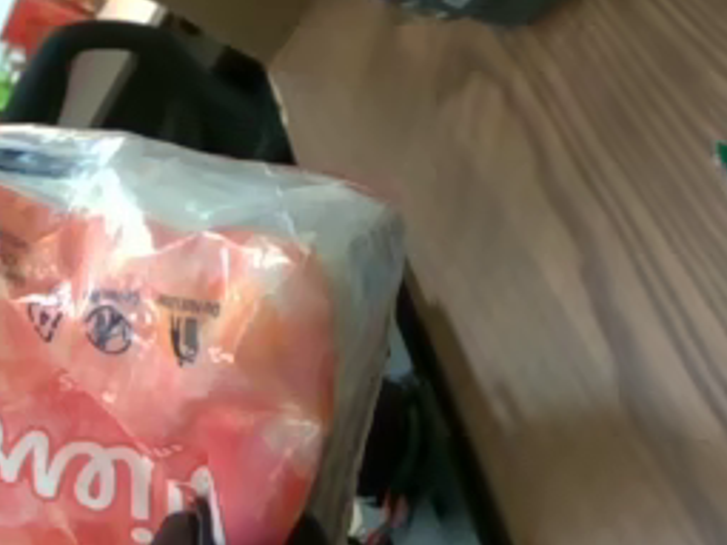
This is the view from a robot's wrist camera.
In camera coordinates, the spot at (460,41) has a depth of 64.6 centimetres.
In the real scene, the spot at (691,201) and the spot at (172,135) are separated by 164.9 centimetres, point to point.
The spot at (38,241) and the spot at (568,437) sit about 38.3 centimetres from each other.
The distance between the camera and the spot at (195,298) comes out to 9.1 centimetres.
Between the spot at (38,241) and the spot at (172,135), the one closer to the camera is the spot at (38,241).
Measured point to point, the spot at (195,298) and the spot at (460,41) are 58.5 centimetres apart.
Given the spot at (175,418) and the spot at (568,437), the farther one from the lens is the spot at (568,437).
